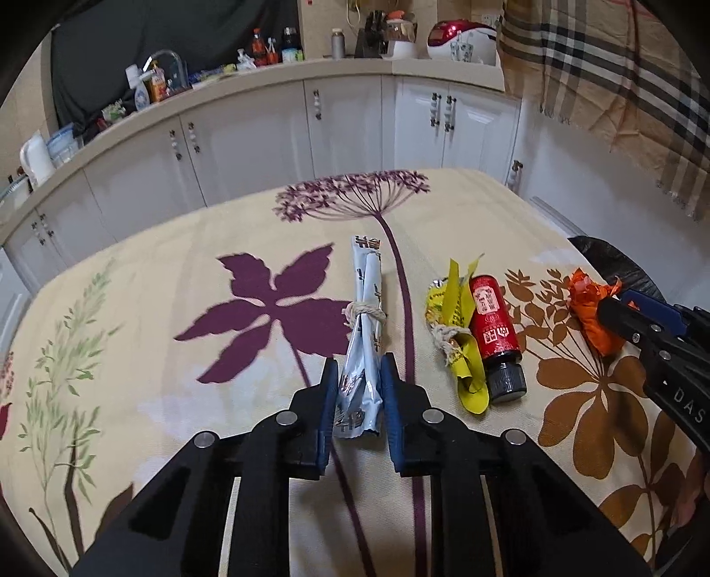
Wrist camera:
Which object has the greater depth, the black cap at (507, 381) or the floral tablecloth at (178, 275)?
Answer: the floral tablecloth
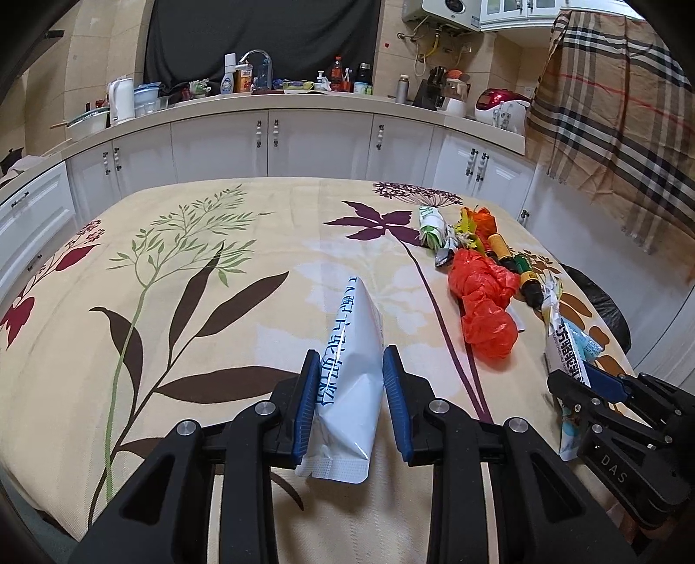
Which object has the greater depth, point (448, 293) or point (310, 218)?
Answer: point (310, 218)
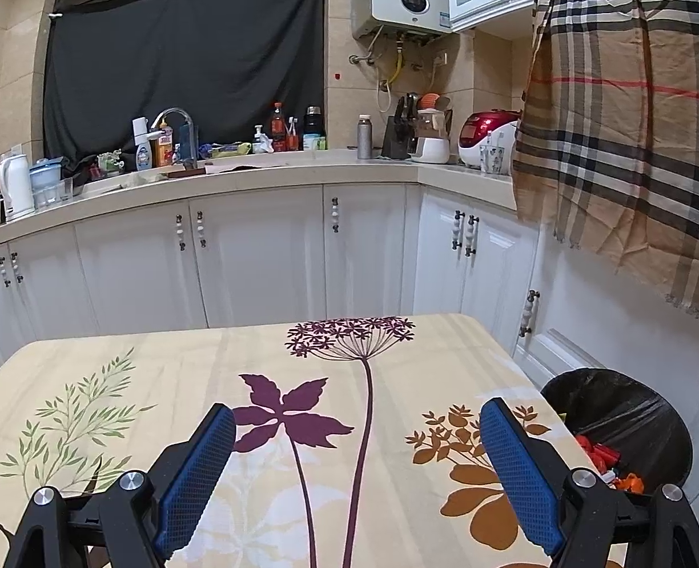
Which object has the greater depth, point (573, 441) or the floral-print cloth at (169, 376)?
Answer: the floral-print cloth at (169, 376)
